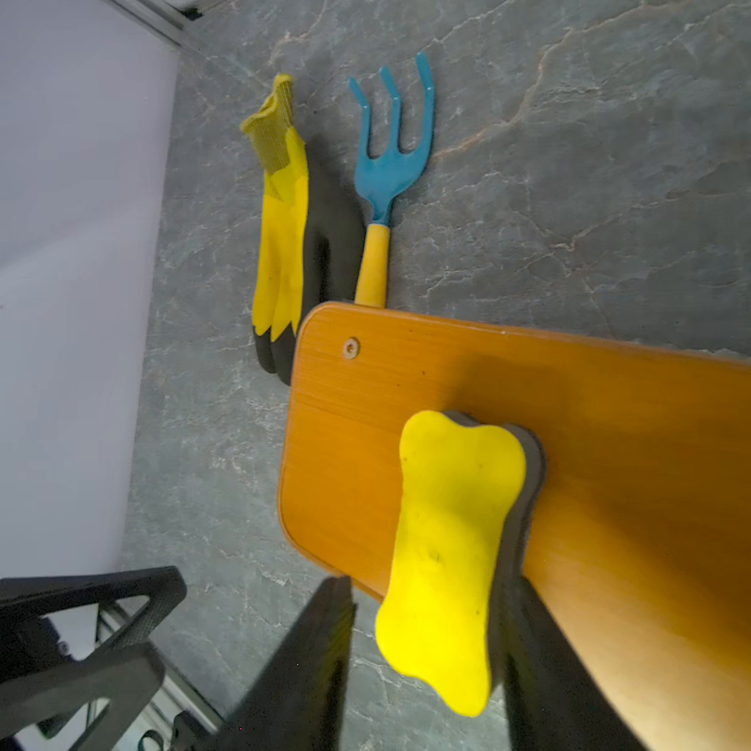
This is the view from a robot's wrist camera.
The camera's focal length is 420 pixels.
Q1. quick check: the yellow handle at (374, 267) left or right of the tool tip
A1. To bring the tool in line with the yellow handle at (374, 267), nudge it left.

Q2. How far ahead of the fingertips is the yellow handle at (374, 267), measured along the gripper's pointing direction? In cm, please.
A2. The forward distance from the fingertips along the approach axis to the yellow handle at (374, 267) is 25.8 centimetres.

